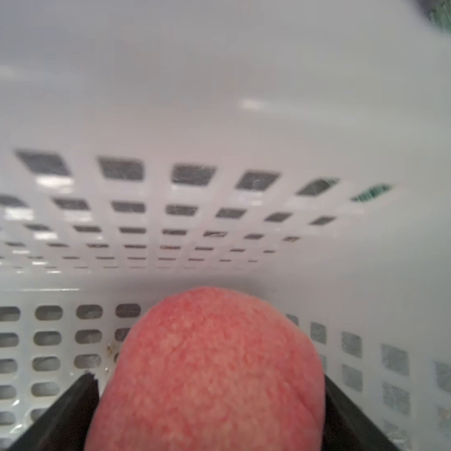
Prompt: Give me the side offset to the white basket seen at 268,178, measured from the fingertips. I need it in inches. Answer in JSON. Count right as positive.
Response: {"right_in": 0.4}

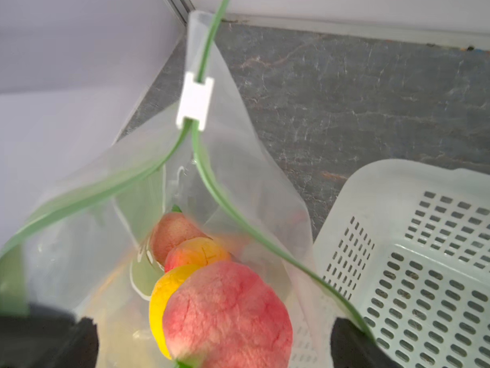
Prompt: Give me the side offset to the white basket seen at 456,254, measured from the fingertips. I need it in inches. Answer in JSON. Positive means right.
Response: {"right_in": 8.3}

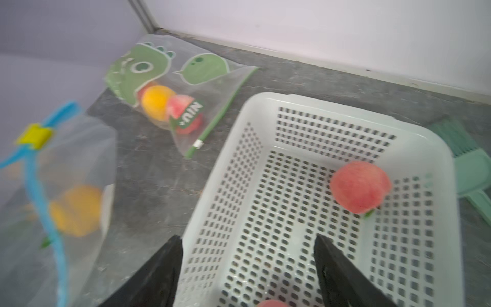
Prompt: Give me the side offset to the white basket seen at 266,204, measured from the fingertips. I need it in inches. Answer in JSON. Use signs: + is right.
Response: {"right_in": 1.3}

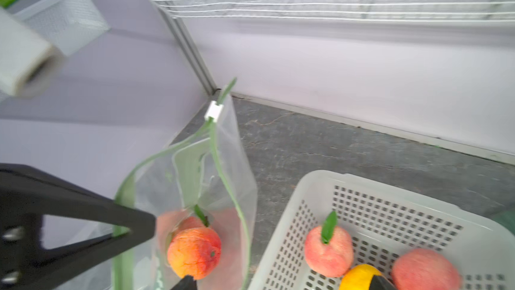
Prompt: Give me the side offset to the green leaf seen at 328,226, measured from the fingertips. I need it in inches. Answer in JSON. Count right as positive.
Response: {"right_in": 2.8}

